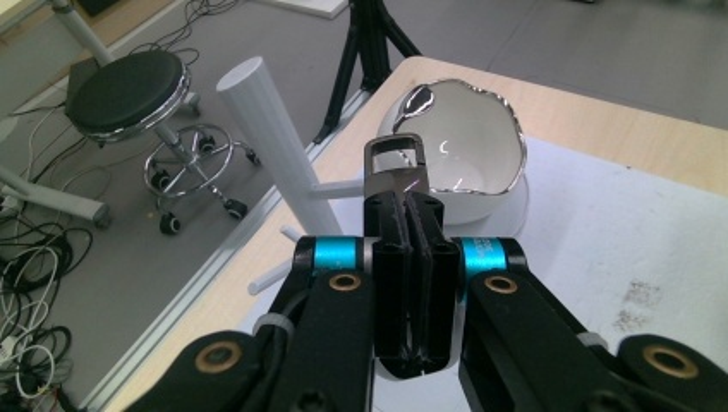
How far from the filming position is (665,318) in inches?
11.79

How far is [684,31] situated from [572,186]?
1538 millimetres

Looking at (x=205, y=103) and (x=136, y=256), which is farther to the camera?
(x=205, y=103)

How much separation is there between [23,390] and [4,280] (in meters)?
0.459

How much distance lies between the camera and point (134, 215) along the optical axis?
1.338m

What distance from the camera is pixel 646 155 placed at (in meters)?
0.406

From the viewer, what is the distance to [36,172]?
1569 millimetres

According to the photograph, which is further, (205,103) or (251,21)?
(251,21)

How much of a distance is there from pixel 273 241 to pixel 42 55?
164.0 centimetres

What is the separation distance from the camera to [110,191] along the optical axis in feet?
4.693

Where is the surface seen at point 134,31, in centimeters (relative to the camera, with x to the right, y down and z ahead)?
(-132.3, -100.6, 213.1)

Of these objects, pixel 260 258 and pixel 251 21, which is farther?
pixel 251 21

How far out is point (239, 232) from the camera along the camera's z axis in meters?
1.222

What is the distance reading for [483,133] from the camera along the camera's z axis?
36.6cm

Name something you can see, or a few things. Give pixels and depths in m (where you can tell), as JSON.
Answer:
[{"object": "bowl", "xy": [464, 145], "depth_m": 0.381}, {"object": "small dark metal ring", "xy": [395, 163]}, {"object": "post", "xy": [266, 145], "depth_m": 0.147}]

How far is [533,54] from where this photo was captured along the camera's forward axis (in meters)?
1.457

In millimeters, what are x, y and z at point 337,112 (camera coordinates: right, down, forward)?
(-98, -342, 1360)

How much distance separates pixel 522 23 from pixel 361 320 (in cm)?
183.5
